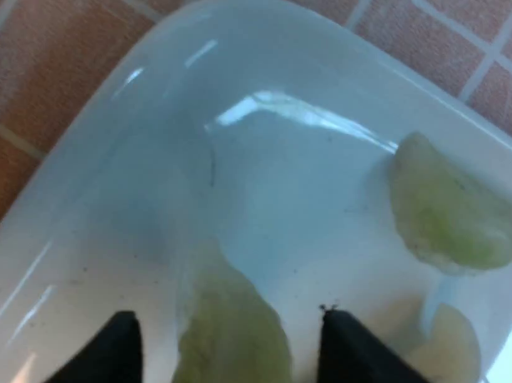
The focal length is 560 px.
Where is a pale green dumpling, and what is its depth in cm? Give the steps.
Pixel: (230, 317)
Edges: (182, 334), (290, 356)
Span in pixels = √((290 − 182)² + (356 − 334)²) = 110 px
Actual span ≈ 2.8 cm
Distance from the camera = focal length × actual span / span in pixels = 560 × 2.8 / 110 = 14.3 cm
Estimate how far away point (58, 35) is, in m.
0.149
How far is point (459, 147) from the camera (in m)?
0.156
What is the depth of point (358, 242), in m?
0.152
